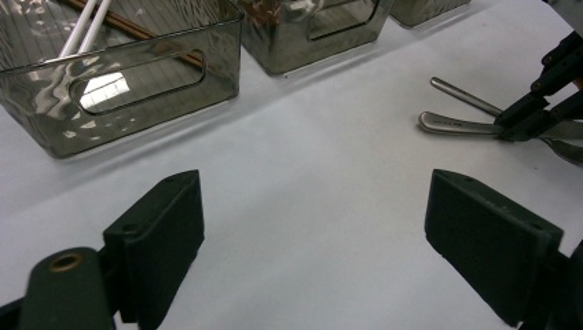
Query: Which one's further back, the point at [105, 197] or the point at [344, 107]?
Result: the point at [344, 107]
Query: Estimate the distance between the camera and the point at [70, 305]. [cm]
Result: 5.0 centimetres
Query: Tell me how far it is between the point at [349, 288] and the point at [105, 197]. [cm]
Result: 17.5 centimetres
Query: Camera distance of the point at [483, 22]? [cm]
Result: 40.5 centimetres
